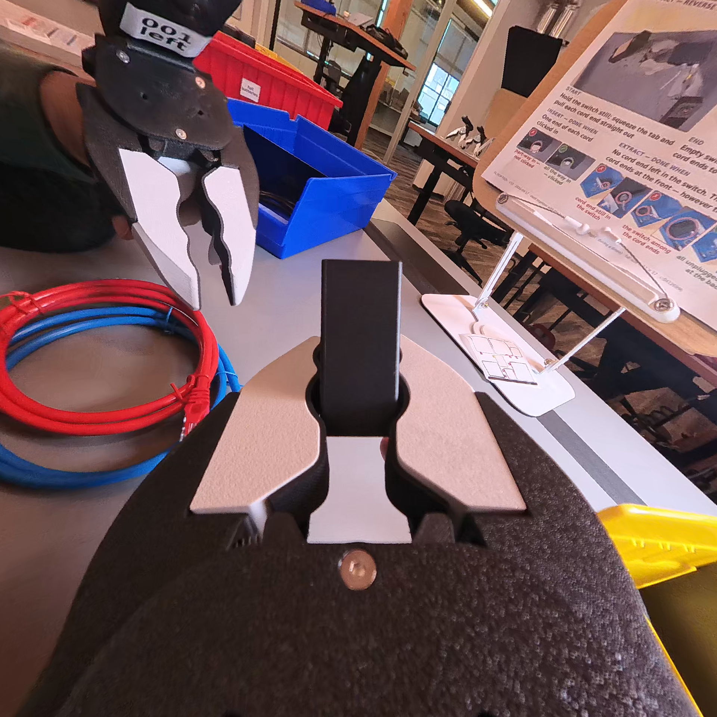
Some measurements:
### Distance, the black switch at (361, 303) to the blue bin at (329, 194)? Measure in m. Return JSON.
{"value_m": 0.333}

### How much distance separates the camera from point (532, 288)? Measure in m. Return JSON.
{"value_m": 3.473}

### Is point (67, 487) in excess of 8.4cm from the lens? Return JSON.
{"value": true}

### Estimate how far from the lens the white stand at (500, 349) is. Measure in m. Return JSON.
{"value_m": 0.413}

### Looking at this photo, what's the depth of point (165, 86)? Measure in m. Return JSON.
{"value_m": 0.180}

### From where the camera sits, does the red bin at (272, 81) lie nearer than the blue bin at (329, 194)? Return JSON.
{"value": false}

